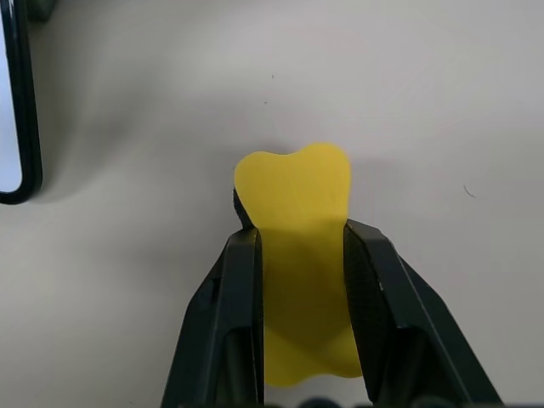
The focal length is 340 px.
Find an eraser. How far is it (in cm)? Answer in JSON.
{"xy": [296, 204], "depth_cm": 9.3}
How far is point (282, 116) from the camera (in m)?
0.119
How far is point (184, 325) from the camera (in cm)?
6.3
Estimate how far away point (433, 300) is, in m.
0.065
